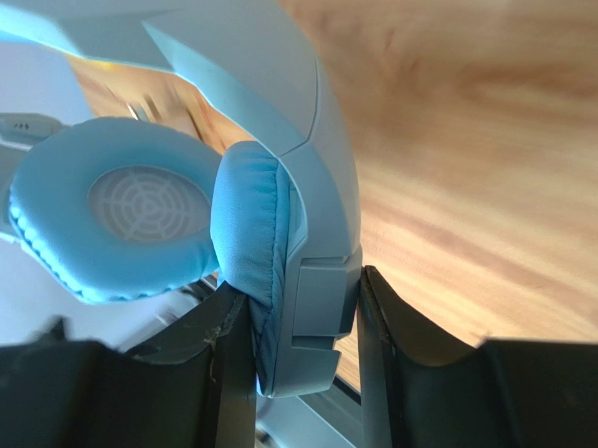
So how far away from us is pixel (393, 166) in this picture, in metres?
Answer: Roughly 0.228 m.
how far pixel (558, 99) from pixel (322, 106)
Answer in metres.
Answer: About 0.111 m.
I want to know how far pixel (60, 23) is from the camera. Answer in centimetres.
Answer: The camera is 6.4 cm from pixel (60, 23).
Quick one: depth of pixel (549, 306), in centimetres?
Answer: Depth: 20.2 cm.
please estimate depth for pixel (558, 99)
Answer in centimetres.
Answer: Its depth is about 14.9 cm.
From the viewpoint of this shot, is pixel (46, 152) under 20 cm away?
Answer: Yes.
